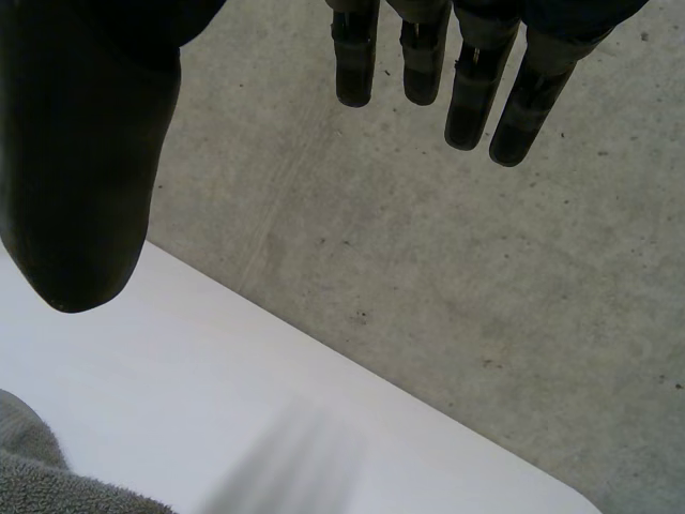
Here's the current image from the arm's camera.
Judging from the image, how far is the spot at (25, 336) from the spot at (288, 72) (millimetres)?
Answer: approximately 505 mm
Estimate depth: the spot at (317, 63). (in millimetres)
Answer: approximately 654 mm
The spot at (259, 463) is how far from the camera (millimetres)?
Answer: approximately 394 mm
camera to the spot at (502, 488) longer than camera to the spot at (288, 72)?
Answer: no
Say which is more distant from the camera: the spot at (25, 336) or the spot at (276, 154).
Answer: the spot at (276, 154)
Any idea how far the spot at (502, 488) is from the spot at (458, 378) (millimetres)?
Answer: approximately 161 mm
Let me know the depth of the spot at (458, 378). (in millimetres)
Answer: approximately 653 mm
